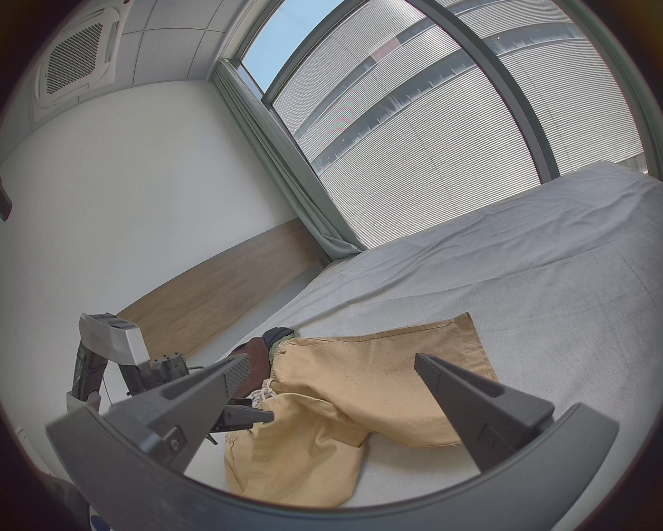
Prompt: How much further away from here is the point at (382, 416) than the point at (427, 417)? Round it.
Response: 0.03 m.

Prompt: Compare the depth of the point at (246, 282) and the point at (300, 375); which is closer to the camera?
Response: The point at (300, 375).

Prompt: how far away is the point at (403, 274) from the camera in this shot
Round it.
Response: 0.59 m.

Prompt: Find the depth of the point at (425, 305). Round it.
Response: 0.38 m.

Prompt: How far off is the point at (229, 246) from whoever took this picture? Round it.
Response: 1.07 m.

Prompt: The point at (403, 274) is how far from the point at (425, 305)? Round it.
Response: 0.22 m.

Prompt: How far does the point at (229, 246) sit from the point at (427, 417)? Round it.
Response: 1.23 m.

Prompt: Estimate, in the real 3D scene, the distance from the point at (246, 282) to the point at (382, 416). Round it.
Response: 1.04 m.

